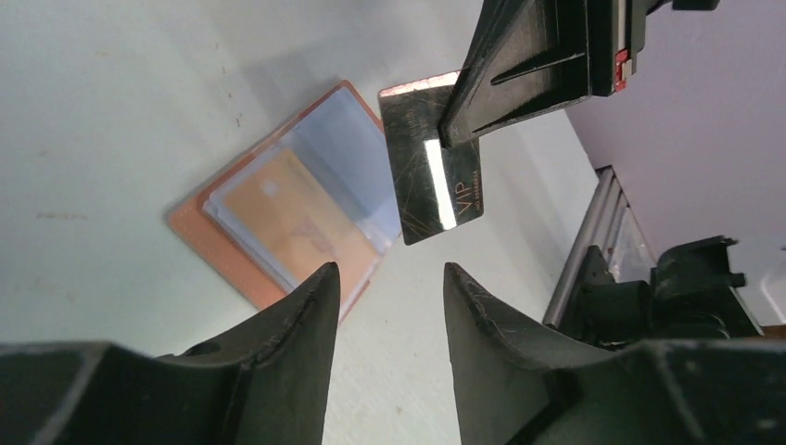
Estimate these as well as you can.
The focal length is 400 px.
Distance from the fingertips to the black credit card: 7.6cm.
